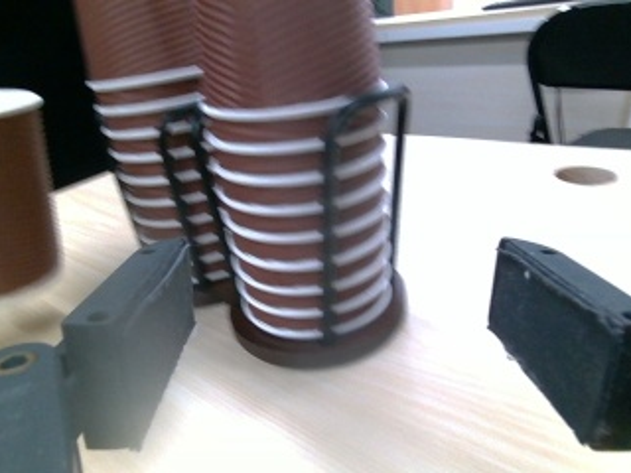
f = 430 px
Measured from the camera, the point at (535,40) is 937 mm away.
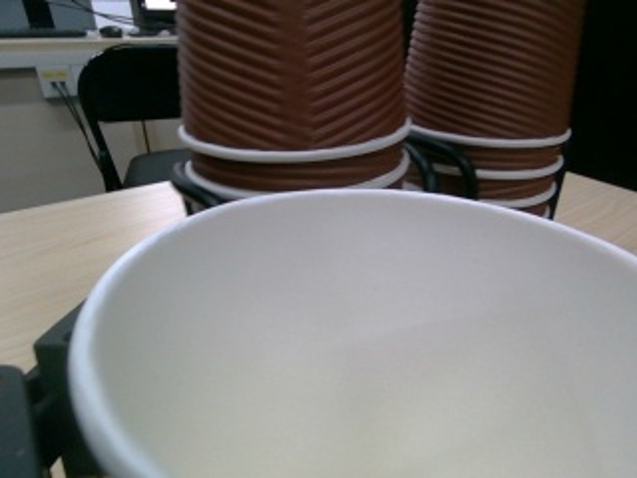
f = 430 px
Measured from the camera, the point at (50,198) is 1447 mm away.
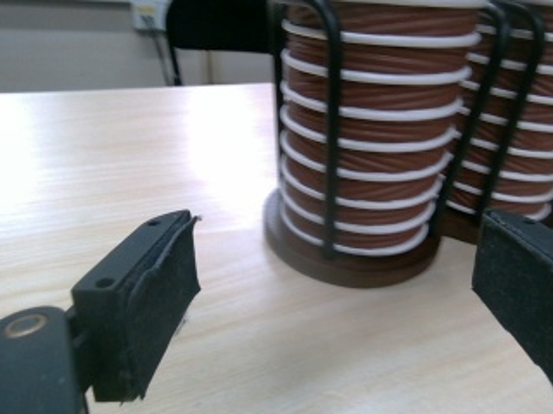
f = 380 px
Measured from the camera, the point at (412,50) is 141 mm away.
